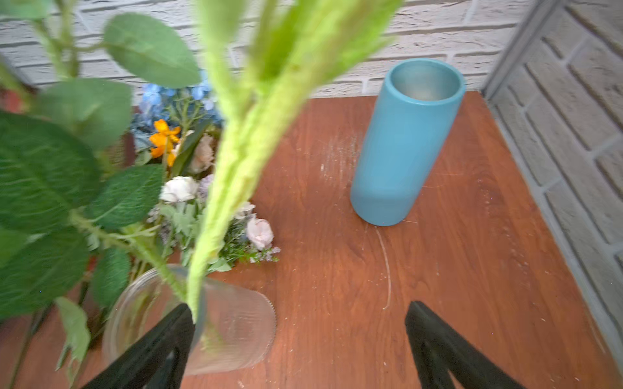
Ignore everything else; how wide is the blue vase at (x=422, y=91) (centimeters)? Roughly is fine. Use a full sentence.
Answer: The blue vase at (x=422, y=91) is roughly 8cm across.
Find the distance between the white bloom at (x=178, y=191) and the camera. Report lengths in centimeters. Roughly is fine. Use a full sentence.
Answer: The white bloom at (x=178, y=191) lies at roughly 32cm from the camera.
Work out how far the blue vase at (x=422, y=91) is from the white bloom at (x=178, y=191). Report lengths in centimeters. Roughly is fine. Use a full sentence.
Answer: The estimated distance from the white bloom at (x=178, y=191) to the blue vase at (x=422, y=91) is 34cm.
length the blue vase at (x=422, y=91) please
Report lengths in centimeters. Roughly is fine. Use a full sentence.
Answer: The length of the blue vase at (x=422, y=91) is about 22cm.
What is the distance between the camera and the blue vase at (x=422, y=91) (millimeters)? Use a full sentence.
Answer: The blue vase at (x=422, y=91) has a depth from the camera of 239mm.
